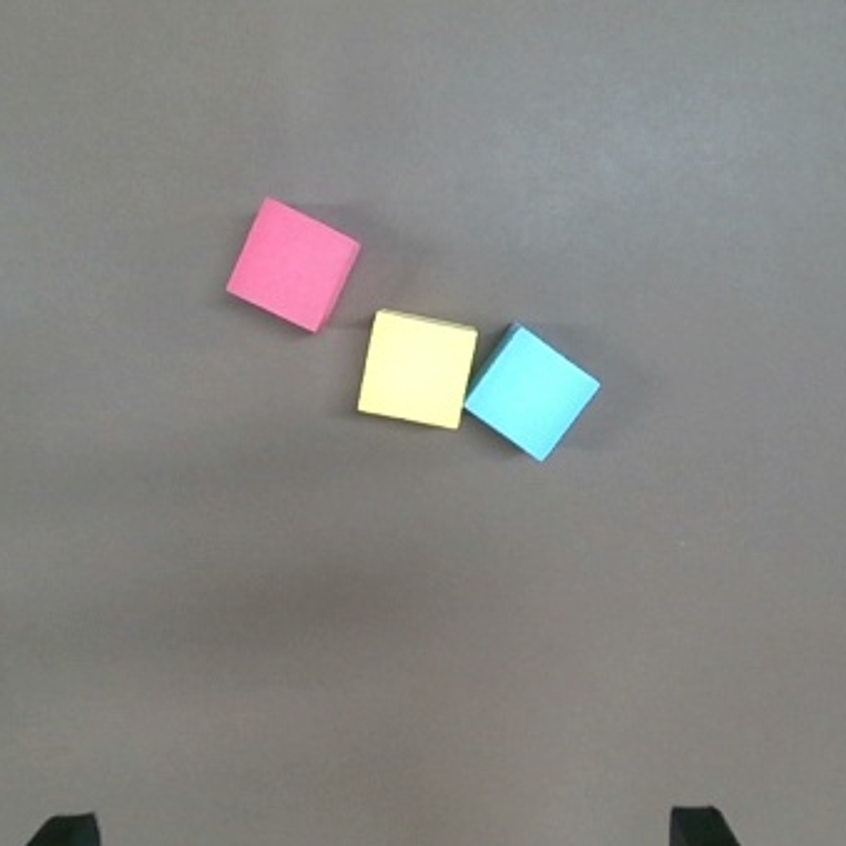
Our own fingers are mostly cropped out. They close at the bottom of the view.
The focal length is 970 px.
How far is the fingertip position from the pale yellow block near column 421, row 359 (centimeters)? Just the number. 43.3
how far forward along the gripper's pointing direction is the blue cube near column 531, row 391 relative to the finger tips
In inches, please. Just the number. 16.9
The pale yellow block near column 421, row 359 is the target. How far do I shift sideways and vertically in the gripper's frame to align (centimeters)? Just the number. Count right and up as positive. [-0.3, 8.1]
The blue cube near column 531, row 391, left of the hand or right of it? right
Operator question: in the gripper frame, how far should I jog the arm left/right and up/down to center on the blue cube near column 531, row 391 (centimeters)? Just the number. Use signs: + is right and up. [6.3, 6.2]
